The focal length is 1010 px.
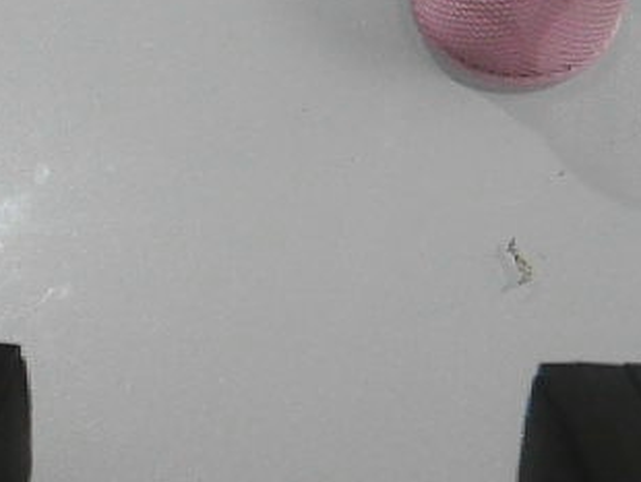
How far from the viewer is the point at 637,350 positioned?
341 millimetres

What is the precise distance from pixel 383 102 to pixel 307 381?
0.367 feet

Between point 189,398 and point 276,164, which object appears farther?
point 276,164

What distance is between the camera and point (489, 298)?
1.143ft

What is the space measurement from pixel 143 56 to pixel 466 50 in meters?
0.124

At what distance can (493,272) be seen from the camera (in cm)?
35.3

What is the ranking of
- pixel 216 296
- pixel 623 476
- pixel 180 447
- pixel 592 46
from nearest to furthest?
pixel 623 476 < pixel 180 447 < pixel 216 296 < pixel 592 46

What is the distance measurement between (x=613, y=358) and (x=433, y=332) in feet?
0.193

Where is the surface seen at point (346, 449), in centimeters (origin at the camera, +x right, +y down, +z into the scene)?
(0.8, 6.6, 32.7)

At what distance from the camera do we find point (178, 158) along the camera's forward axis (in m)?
0.371

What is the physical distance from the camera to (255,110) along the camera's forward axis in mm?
379

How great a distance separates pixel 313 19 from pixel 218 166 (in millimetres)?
75

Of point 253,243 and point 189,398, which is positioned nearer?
point 189,398

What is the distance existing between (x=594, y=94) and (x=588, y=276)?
0.074 meters

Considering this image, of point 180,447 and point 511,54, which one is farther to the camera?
point 511,54

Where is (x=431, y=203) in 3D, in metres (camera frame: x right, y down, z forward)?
(0.040, -0.013, 0.363)

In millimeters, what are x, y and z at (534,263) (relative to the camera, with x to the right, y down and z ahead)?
(74, 8, 354)

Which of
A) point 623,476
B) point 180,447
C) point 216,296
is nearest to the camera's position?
point 623,476

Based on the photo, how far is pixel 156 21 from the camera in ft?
1.301

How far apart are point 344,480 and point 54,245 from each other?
13.0 cm

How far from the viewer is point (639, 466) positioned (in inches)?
3.65

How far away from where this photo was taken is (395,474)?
0.324m

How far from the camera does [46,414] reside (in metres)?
0.331
